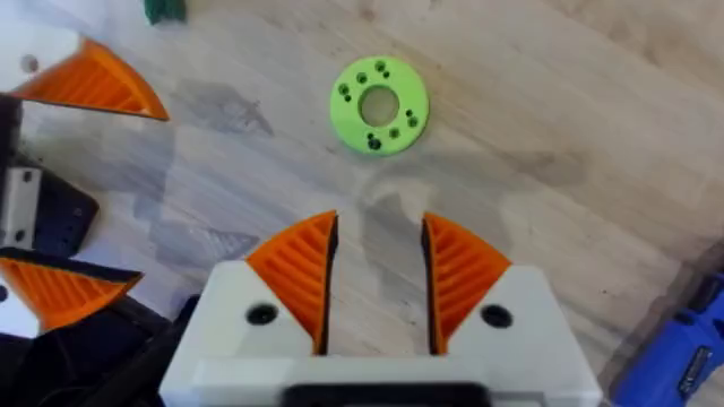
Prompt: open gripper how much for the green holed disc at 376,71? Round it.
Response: 0.09 m.

